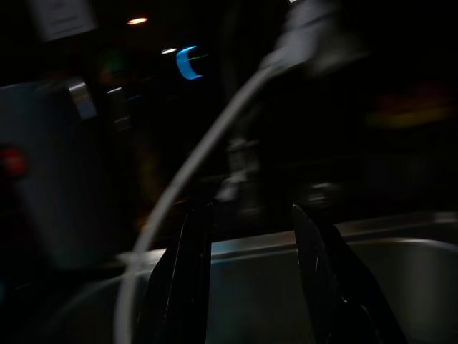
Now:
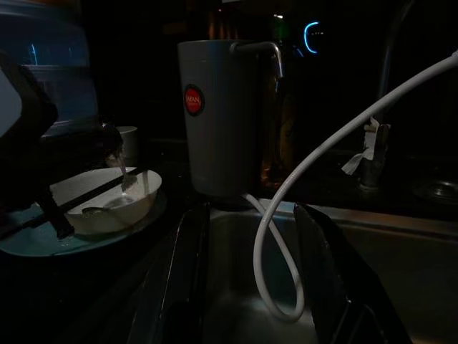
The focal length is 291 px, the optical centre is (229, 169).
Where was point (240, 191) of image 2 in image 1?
[113, 251]
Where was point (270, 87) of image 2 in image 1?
[117, 127]
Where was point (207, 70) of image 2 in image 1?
[21, 122]
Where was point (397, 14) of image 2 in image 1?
[223, 32]
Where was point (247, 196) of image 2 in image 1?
[120, 255]
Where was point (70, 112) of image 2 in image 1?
out of view
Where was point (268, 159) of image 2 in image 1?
[138, 206]
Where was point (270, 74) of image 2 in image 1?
[114, 112]
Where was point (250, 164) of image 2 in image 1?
[117, 217]
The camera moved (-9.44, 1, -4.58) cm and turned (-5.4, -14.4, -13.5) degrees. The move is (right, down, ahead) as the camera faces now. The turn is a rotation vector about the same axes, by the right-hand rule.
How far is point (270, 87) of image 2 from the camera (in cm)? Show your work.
In image 1: (117, 127)
Lens distortion: small
Corrected for the turn = (117, 127) rotated by (5.4, 14.4, 13.5) degrees = (208, 86)
Disparity in x = 208 - 270 = -62 px
Pixels from centre = 208 - 229 = -21 px
Depth = (focal length * move right - pixels from centre * move ahead) / disparity = (291 * (-9.44) - (-21) * (-4.58)) / (-62) = (-2747.04 - 96.18) / (-62) = -2843.22 / (-62) = 45.9 cm
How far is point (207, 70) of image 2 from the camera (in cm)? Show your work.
In image 1: (21, 122)
Lens distortion: small
Corrected for the turn = (21, 122) rotated by (5.4, 14.4, 13.5) degrees = (130, 66)
Disparity in x = 130 - 207 = -77 px
Pixels from centre = 130 - 229 = -99 px
Depth = (focal length * move right - pixels from centre * move ahead) / disparity = (291 * (-9.44) - (-99) * (-4.58)) / (-77) = (-2747.04 - 453.42) / (-77) = -3200.46 / (-77) = 41.6 cm
